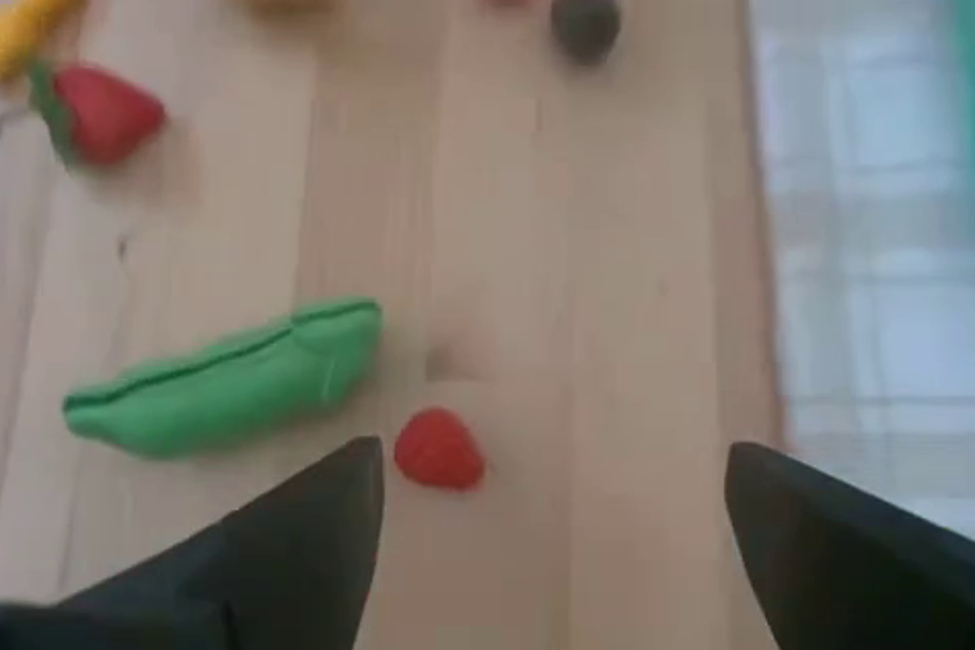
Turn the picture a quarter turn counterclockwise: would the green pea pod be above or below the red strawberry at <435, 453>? below
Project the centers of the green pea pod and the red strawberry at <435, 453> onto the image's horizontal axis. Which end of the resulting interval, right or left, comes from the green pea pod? left
